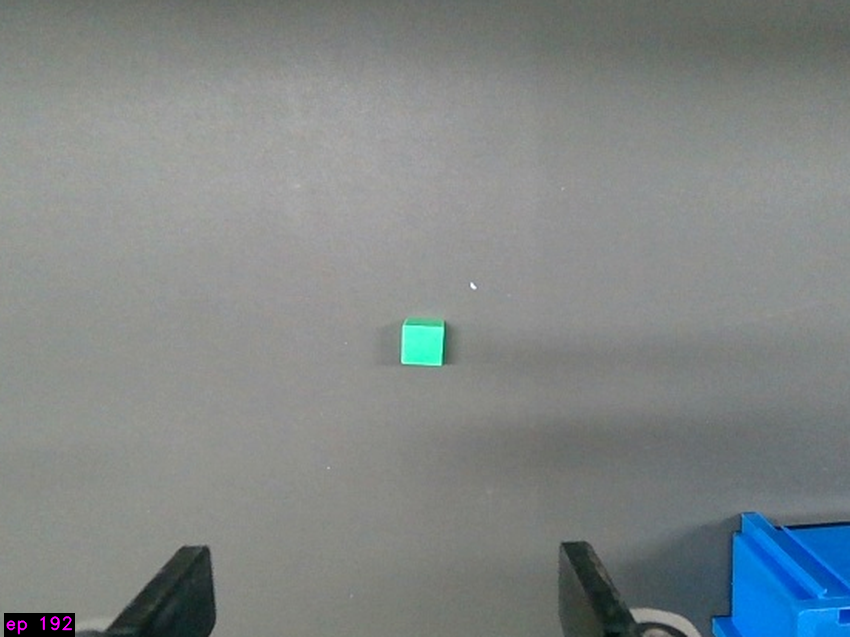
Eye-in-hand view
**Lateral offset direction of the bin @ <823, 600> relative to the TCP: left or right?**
right

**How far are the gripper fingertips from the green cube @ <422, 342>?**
roughly 37 cm

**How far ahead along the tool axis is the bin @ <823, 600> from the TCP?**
roughly 28 cm

